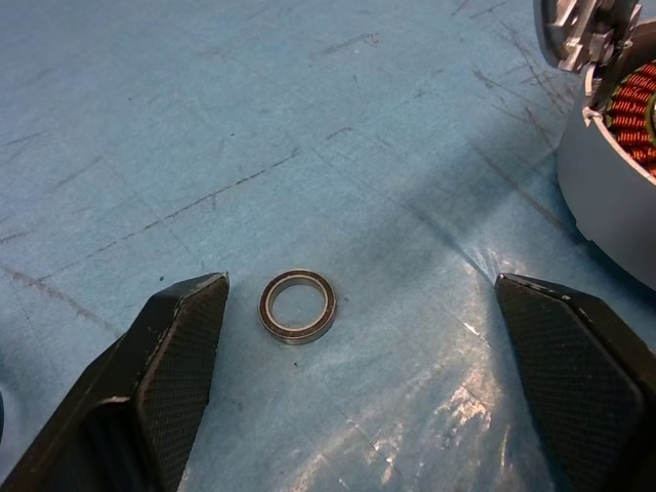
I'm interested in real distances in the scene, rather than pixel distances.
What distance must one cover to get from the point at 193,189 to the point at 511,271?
4.14 inches

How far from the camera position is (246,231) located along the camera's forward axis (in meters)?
0.13

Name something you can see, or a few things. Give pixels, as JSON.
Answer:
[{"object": "small ring", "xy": [298, 305]}]

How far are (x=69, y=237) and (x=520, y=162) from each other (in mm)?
151

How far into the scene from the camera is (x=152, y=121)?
0.17 metres

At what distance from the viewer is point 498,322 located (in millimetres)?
101

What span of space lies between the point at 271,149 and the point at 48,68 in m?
0.15

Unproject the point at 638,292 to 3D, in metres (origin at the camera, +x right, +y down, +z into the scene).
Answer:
(0.078, 0.011, 0.101)

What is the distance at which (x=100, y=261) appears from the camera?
126 mm

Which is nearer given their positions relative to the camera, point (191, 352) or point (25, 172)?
point (191, 352)

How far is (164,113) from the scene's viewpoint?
0.17 m

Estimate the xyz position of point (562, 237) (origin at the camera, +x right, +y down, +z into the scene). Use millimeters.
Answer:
(66, -3, 113)

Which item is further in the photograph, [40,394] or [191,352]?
[40,394]

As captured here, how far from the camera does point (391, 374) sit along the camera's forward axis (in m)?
0.10

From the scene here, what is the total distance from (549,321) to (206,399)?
77 millimetres

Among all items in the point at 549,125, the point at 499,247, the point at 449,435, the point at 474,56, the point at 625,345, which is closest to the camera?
the point at 625,345

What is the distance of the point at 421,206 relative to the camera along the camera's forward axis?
0.410 feet

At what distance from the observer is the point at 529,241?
0.11 metres
